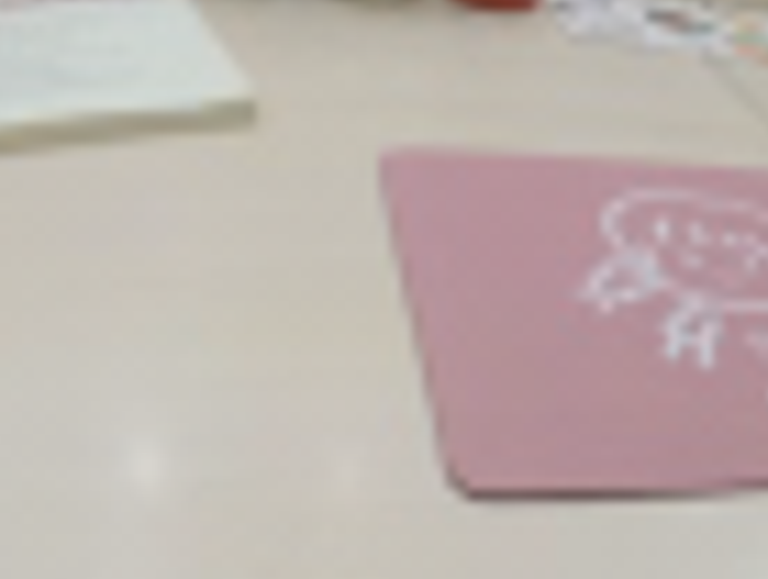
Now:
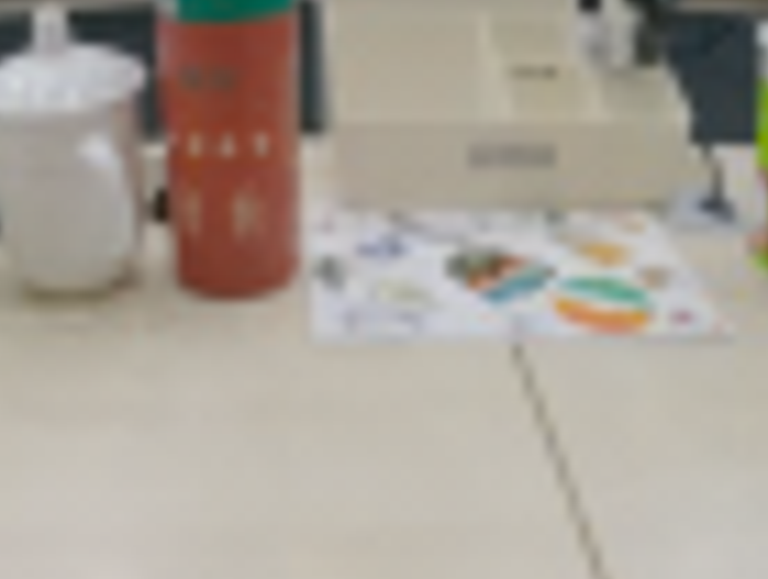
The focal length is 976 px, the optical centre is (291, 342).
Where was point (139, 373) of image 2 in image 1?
[453, 37]
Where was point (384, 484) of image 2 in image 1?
[653, 101]
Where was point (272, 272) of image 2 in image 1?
out of view
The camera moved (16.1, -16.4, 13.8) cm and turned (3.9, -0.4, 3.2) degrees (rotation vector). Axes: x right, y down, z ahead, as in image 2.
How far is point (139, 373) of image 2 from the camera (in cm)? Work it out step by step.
In image 1: (453, 37)
Lens distortion: too large to triangulate
Depth by eye ≈ 43.6 cm
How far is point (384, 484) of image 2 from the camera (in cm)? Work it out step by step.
In image 1: (653, 101)
Lens distortion: too large to triangulate
Depth by eye ≈ 37.1 cm
